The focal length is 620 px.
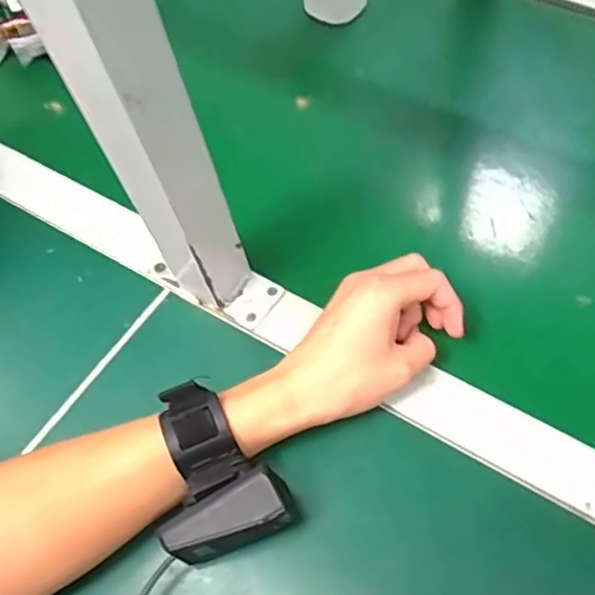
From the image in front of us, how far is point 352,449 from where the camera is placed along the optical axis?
38.2 cm

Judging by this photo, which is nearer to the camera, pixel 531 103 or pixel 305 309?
pixel 305 309

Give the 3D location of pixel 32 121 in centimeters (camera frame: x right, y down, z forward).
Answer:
(-27.3, -18.3, 70.1)

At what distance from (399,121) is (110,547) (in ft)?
1.34

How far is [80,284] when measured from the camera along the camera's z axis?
487 mm

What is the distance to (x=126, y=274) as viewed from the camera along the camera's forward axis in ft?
1.60

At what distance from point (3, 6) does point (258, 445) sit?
0.51m

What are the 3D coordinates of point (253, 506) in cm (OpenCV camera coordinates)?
(-2.2, 11.3, 33.6)

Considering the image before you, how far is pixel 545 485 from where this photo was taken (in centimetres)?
35.6

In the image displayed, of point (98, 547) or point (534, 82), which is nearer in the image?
point (98, 547)

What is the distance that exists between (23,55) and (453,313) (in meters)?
0.50

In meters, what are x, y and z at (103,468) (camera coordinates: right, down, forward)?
(-0.103, 0.093, 0.346)

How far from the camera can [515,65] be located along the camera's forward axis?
561mm

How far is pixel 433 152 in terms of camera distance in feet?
1.75

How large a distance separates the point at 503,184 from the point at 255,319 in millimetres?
227

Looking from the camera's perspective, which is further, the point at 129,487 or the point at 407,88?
the point at 407,88

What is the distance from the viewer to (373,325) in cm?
35.9

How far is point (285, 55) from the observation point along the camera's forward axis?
679 mm

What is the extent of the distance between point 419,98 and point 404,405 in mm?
307

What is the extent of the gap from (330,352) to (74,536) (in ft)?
0.55

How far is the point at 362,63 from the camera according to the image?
1.978 feet

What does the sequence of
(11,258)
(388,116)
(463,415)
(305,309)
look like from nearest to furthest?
(463,415), (305,309), (11,258), (388,116)

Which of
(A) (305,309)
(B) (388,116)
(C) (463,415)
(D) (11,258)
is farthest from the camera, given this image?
(B) (388,116)
